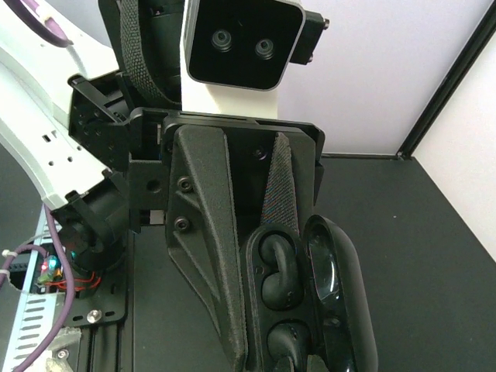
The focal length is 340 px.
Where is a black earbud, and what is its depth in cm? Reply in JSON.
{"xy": [282, 292], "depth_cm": 11.2}
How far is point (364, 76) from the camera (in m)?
0.753
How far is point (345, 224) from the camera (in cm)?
67.1
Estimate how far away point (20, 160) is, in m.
0.345
